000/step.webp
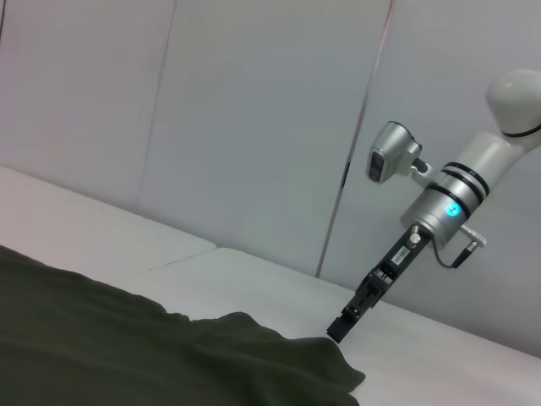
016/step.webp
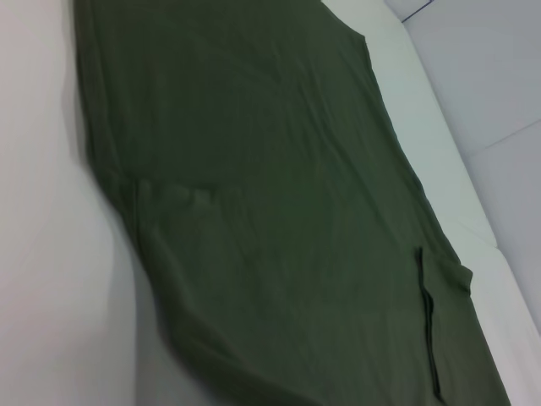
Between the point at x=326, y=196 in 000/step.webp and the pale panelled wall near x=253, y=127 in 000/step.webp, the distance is 6.6 inches.
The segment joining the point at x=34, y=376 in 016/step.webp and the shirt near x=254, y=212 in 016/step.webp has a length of 7.4 inches.
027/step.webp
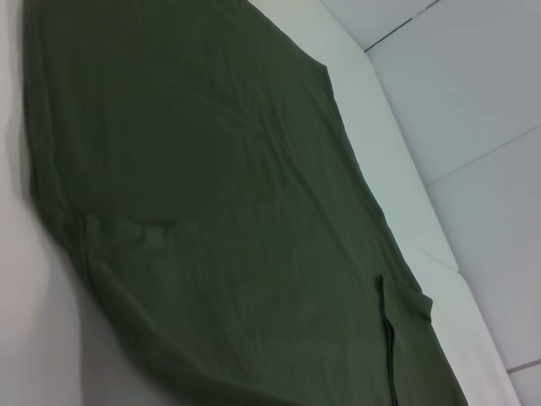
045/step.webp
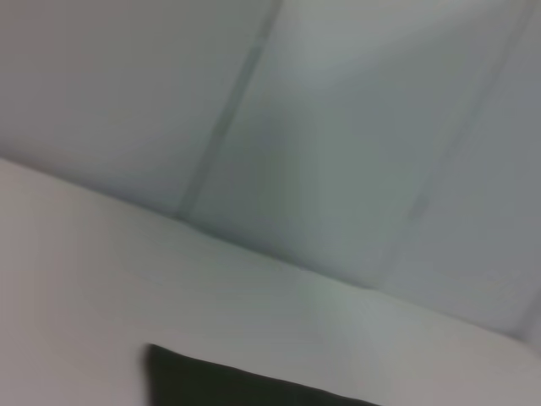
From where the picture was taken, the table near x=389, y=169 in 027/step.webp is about 33.9 inches away.
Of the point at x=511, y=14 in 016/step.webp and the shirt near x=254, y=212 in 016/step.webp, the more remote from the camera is the point at x=511, y=14 in 016/step.webp.
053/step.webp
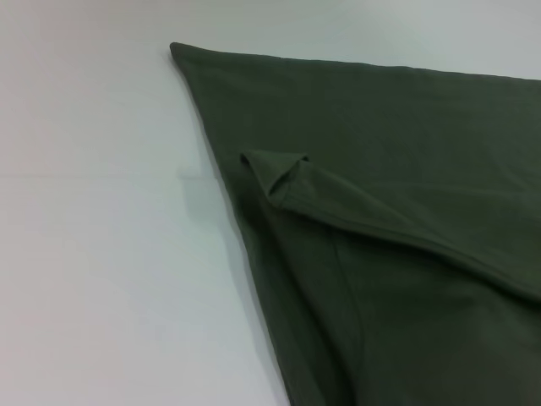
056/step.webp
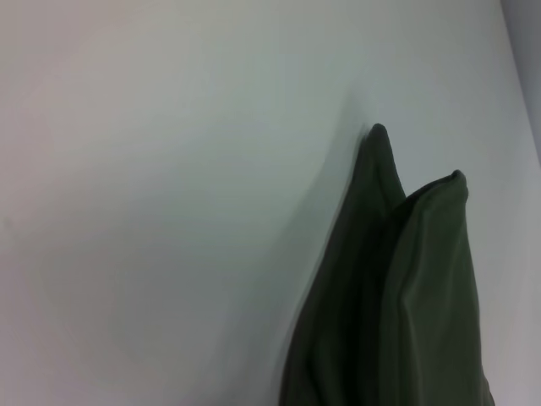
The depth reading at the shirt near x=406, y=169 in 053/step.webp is 14.4 inches.
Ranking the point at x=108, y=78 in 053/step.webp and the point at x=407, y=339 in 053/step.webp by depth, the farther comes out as the point at x=108, y=78 in 053/step.webp.
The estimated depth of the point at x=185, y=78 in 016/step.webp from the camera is 14.5 inches.
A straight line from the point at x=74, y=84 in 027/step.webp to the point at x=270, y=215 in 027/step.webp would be 7.6 inches long.
